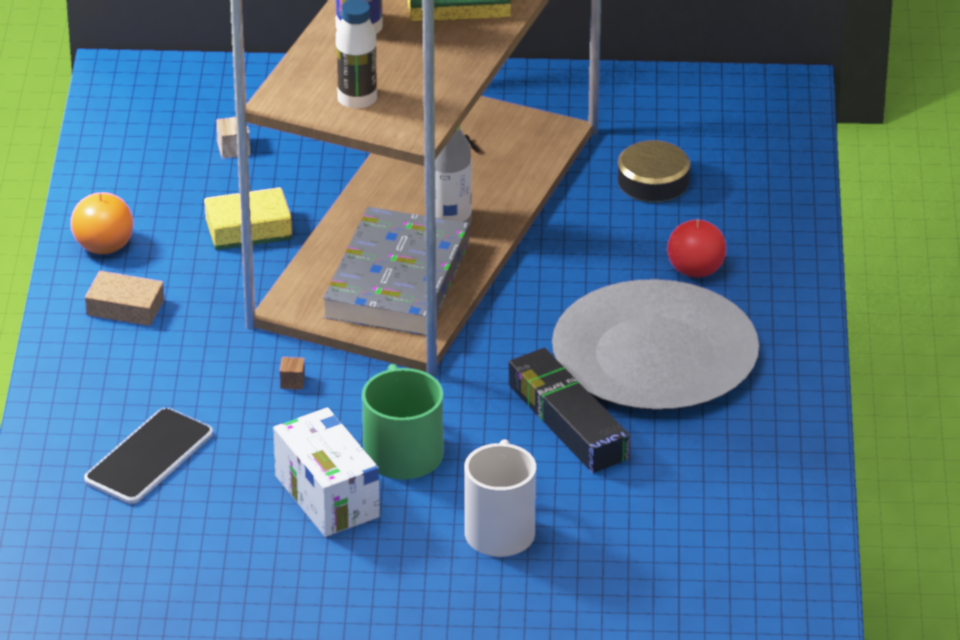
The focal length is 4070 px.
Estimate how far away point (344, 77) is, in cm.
440.5
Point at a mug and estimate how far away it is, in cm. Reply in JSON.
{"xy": [500, 499], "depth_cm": 425.1}
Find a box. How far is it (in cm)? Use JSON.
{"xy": [326, 472], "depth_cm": 429.9}
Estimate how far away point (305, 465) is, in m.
4.309
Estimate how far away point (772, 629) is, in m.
4.211
